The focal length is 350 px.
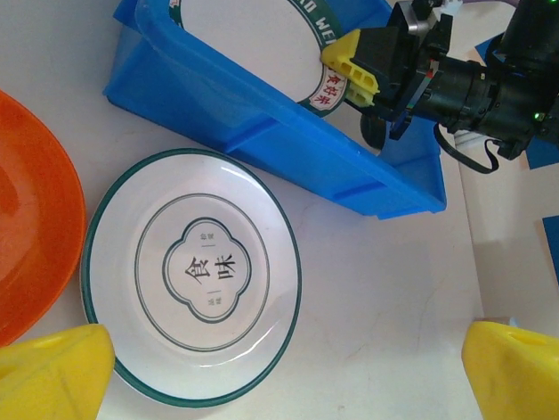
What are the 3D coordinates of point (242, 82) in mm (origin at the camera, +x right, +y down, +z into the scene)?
(-21, -74, 202)

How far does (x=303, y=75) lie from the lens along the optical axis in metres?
0.310

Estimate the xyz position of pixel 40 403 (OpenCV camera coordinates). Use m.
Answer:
(-0.047, 0.038, 0.069)

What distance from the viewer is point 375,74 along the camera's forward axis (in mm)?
297

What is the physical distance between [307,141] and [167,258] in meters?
0.134

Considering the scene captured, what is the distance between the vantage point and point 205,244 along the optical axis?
26.6 centimetres

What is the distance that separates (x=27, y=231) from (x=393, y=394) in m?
0.405

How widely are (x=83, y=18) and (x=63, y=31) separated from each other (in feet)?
0.067

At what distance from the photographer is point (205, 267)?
261 millimetres

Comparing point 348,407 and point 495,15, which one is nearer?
point 348,407

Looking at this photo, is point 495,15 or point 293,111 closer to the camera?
point 293,111

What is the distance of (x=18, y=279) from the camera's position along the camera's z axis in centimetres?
17.6

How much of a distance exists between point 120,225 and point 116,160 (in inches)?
1.92

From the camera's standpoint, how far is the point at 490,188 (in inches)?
31.48

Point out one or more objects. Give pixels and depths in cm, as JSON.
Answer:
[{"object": "line-drawn plate", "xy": [193, 274], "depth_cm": 25.3}, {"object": "orange plate", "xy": [31, 220], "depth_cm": 18.8}]

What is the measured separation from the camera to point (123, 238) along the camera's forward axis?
0.221 metres

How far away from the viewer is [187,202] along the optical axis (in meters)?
0.264

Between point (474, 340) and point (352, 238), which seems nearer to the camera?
point (474, 340)
